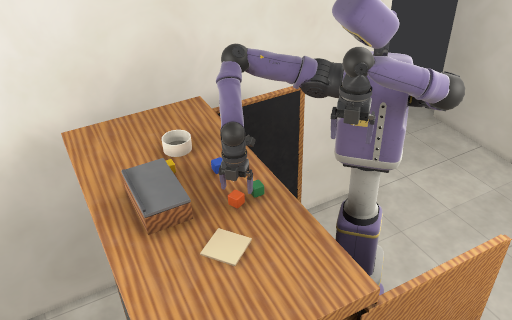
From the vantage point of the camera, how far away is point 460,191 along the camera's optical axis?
3.203 metres

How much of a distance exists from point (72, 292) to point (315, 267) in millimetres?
1792

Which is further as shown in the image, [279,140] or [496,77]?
[496,77]

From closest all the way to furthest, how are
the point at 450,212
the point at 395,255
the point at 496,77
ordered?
the point at 395,255 < the point at 450,212 < the point at 496,77

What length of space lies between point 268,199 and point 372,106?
15.44 inches

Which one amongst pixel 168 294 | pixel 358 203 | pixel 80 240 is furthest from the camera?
pixel 80 240

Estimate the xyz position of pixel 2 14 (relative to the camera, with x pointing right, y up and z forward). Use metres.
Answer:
(-0.903, 0.518, 1.718)

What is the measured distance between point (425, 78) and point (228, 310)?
660 millimetres

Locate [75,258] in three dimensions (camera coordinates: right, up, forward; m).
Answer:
(-0.907, -0.495, 2.423)

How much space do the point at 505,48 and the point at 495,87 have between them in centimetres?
28.4

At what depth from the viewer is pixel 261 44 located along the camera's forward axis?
229.8cm

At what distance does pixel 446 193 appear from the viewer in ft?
10.469

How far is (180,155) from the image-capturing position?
5.203 feet

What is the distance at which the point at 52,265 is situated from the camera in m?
2.378

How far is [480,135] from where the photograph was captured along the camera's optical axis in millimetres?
3605

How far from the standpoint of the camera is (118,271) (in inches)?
47.00

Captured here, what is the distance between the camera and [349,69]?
977mm

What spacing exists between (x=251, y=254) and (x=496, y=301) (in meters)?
1.843

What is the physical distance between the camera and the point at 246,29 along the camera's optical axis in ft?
7.276

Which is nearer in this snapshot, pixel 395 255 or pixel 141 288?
pixel 141 288

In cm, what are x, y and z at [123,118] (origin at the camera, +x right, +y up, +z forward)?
(-49.4, 15.5, 179.8)

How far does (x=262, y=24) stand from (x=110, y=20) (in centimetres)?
69.8

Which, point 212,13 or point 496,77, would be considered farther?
point 496,77
